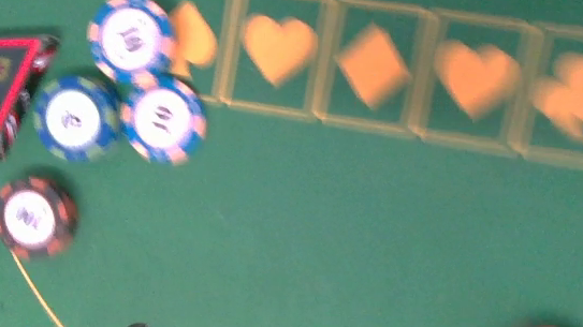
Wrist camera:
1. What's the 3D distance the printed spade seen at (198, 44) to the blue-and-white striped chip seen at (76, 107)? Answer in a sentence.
The blue-and-white striped chip seen at (76, 107) lies at a distance from the printed spade seen at (198, 44) of about 6.5 cm.
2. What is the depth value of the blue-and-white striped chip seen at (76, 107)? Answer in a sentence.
The z-distance from the camera to the blue-and-white striped chip seen at (76, 107) is 19.8 cm.
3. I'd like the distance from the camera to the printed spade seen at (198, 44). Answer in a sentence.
By my estimate, the printed spade seen at (198, 44) is 20.0 cm from the camera.
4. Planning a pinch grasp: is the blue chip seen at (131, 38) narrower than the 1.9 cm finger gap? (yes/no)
no
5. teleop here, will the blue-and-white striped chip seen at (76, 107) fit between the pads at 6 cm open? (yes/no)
yes
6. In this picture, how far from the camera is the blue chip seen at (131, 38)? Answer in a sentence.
Along the camera's viewing axis, the blue chip seen at (131, 38) is 19.3 cm out.
